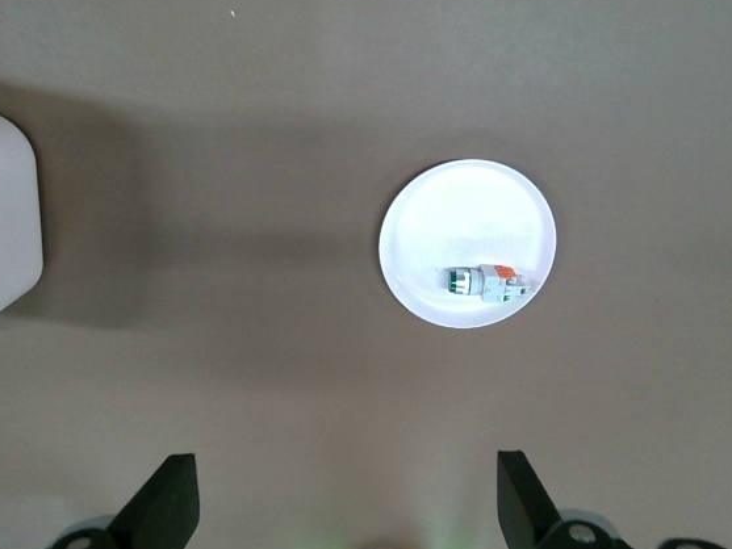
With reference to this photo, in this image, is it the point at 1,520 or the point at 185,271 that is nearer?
the point at 185,271

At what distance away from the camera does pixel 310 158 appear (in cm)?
52.2

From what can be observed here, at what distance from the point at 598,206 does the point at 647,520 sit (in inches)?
17.83

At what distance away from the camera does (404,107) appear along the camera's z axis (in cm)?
50.2

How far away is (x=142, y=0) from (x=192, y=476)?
0.482 meters

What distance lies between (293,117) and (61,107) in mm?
233

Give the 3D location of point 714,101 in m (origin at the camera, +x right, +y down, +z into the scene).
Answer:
(0.344, -0.171, 0.488)

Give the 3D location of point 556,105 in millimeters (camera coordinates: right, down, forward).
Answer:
(188, -167, 495)

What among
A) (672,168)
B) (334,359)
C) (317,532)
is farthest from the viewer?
(317,532)

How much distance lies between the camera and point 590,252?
54.6 cm

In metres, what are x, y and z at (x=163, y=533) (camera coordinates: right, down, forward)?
(-0.050, 0.065, 0.127)

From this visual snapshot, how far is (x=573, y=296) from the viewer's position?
564 millimetres

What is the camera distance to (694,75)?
48.0cm

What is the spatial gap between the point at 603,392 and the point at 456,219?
28.7cm

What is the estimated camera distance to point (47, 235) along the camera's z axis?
0.560 meters

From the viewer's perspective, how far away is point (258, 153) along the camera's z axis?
52.2 cm

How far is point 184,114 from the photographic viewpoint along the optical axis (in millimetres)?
512

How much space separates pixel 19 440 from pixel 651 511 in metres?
0.837

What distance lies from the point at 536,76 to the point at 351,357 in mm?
361

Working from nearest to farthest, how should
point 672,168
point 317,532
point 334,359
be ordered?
1. point 672,168
2. point 334,359
3. point 317,532

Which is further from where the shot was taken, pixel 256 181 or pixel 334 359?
pixel 334 359

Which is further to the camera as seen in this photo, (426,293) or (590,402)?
(590,402)

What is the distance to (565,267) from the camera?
0.552 metres
